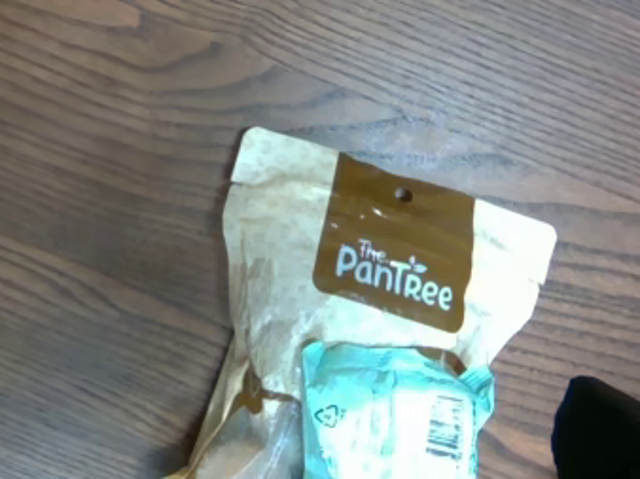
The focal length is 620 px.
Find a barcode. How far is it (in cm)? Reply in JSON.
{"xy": [449, 404], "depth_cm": 23.8}
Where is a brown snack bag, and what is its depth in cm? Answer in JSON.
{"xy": [381, 262], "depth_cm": 25.8}
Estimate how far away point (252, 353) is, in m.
0.255
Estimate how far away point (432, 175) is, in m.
0.288
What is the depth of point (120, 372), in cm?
29.3
